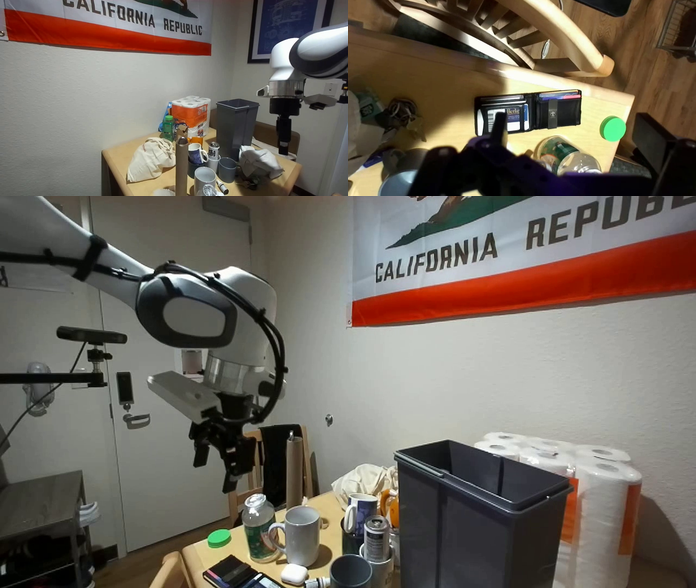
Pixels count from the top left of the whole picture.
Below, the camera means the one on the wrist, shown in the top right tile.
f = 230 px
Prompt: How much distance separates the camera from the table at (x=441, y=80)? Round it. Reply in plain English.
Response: Seen from the camera, the table at (x=441, y=80) lies at a depth of 44 centimetres.

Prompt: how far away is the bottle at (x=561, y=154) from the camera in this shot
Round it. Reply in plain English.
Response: The range from the camera to the bottle at (x=561, y=154) is 46 centimetres.

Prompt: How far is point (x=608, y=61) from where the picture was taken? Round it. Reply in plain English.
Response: The distance between the lens and point (x=608, y=61) is 41 centimetres.

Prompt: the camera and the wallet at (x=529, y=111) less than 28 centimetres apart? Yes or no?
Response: No.

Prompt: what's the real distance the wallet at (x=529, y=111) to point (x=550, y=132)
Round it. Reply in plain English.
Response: The wallet at (x=529, y=111) and point (x=550, y=132) are 8 centimetres apart.

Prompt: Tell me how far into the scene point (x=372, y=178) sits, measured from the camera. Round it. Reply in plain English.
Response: The distance from the camera to point (x=372, y=178) is 45 centimetres.

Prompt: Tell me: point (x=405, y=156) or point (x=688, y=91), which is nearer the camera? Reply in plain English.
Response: Depth-wise, of point (x=405, y=156) and point (x=688, y=91), the nearer is point (x=405, y=156).

